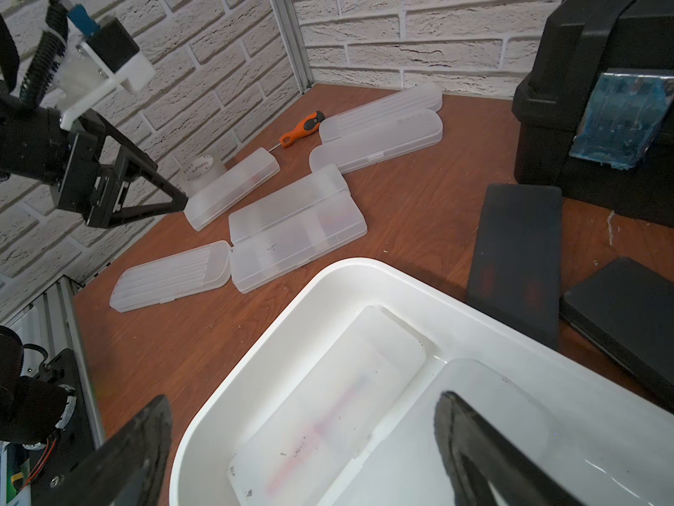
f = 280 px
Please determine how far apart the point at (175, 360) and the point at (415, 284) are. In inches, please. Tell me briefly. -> I'd say 12.5 inches.
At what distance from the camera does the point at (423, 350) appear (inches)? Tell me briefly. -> I'd say 10.5 inches.
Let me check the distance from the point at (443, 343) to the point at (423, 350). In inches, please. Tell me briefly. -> About 0.8 inches, straight-line.
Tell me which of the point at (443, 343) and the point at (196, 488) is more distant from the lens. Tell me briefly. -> I think the point at (443, 343).
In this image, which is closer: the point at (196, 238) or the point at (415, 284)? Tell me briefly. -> The closer one is the point at (415, 284).
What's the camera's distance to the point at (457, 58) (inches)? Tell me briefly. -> Depth: 20.7 inches.
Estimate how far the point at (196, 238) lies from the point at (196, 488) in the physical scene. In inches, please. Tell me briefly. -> I get 14.9 inches.
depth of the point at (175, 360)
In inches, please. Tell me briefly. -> 14.0 inches.
